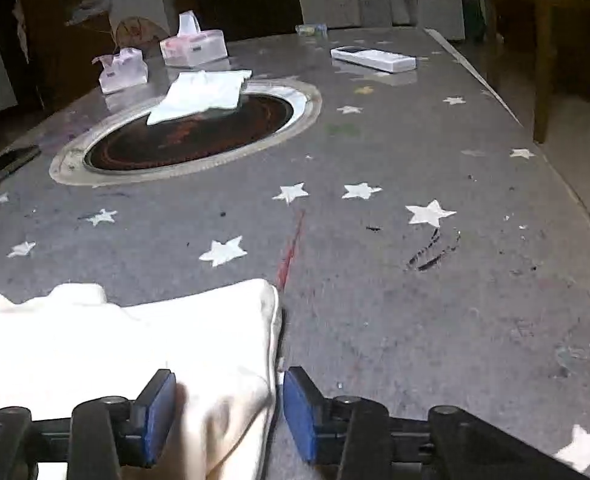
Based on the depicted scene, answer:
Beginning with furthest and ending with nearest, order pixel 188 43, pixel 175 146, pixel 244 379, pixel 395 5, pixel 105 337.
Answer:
pixel 395 5, pixel 188 43, pixel 175 146, pixel 105 337, pixel 244 379

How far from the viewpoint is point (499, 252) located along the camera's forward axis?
9.04 inches

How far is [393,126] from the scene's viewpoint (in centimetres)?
39.6

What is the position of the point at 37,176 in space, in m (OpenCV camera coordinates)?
(-0.283, -0.075, 0.440)

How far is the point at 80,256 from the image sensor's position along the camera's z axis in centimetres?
27.8

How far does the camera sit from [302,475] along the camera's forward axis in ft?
0.427

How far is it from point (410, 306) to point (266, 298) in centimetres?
6.8

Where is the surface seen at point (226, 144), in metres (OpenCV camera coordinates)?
(-0.063, -0.091, 0.419)

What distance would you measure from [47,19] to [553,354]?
4.125 metres

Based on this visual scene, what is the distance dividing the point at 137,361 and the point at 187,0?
4.676 meters

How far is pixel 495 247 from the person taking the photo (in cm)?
23.5

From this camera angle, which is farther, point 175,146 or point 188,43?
point 188,43

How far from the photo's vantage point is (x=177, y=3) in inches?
156.21

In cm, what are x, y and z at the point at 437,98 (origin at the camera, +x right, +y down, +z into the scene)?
(15.9, -15.5, 46.0)

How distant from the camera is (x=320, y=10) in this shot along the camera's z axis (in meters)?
4.433

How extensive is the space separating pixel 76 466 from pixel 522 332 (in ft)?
0.603

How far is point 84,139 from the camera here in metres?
0.520

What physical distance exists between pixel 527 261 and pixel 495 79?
112.59 inches

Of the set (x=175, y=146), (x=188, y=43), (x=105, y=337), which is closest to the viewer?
(x=105, y=337)

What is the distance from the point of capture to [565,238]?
0.765 feet

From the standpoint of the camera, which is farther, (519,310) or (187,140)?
(187,140)

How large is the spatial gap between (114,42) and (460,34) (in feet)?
11.139

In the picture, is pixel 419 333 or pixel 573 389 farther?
pixel 419 333
